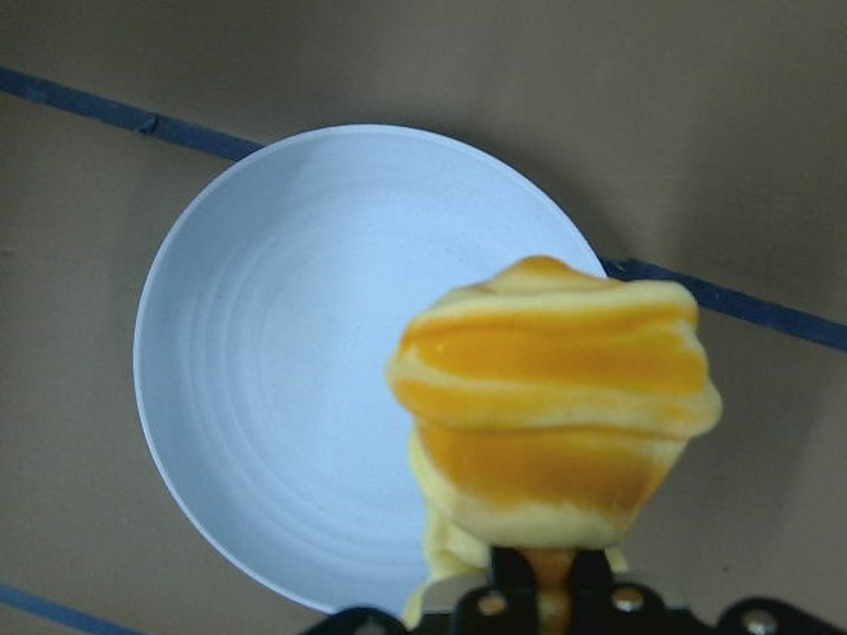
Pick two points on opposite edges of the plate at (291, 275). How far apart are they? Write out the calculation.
Physical size ≈ 19.4 cm
Opposite edges: (214, 544), (451, 140)
Apparent size = √((451 − 214)² + (544 − 140)²) = 468 px
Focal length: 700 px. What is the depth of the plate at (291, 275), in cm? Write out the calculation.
Distance = focal length × physical size ÷ apparent size = 700 × 19.4 ÷ 468 = 29.0 cm
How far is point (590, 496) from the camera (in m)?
0.12
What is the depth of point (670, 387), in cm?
12.4
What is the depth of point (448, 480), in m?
0.12
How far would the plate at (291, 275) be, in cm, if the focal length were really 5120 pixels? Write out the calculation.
Distance = focal length × physical size ÷ apparent size = 5120 × 19.4 ÷ 468 = 212.2 cm
